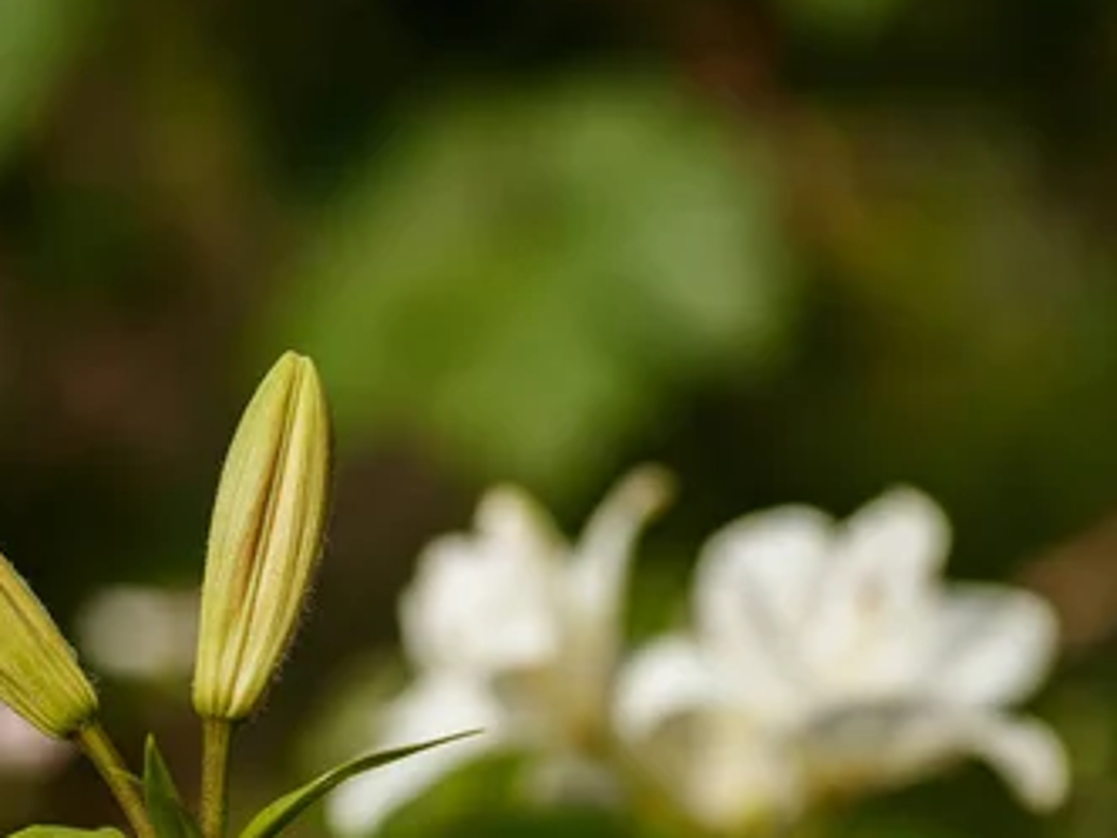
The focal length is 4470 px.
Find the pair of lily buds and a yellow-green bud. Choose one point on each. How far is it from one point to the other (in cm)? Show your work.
Pair of lily buds: at (230, 590), depth ≈ 79.9 cm
Yellow-green bud: at (264, 540), depth ≈ 79.8 cm
Offset in the image plane ≈ 1.1 cm
Depth offset = 79.9 - 79.8 = 0.1 cm
Total distance = √(offset in the image plane² + depth offset²) = √(1.1² + 0.1²) = 1.1 cm
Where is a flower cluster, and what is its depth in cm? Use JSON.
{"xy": [731, 681], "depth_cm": 127.2}
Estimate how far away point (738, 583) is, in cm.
126.6
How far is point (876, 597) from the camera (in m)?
1.270
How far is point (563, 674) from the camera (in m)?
1.292
